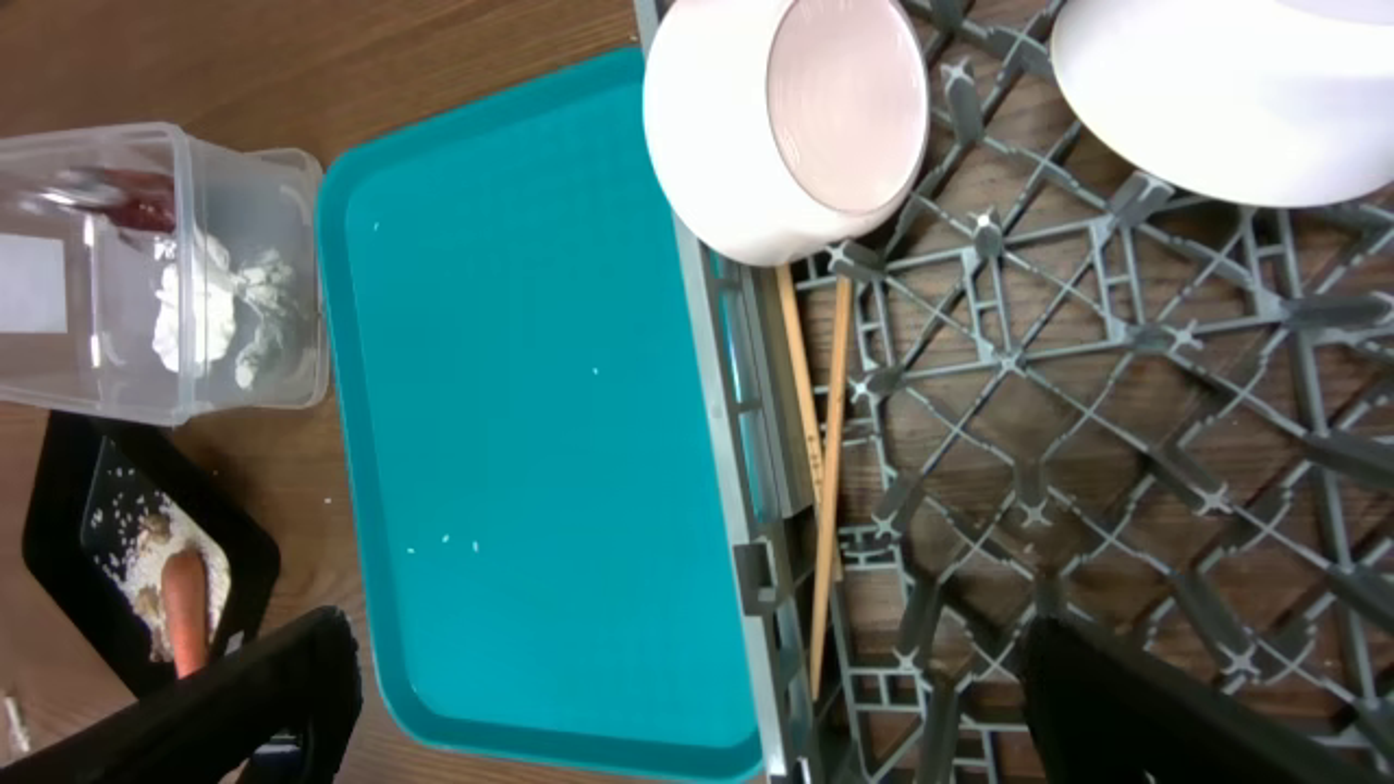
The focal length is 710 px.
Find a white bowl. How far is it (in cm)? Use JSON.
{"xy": [787, 79], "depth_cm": 23.7}
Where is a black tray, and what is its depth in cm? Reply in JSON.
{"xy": [90, 445], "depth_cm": 63.8}
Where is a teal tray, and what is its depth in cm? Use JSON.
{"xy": [558, 643], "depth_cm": 44.5}
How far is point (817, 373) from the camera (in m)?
0.355
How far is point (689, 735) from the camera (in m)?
0.409
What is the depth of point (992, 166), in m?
0.322
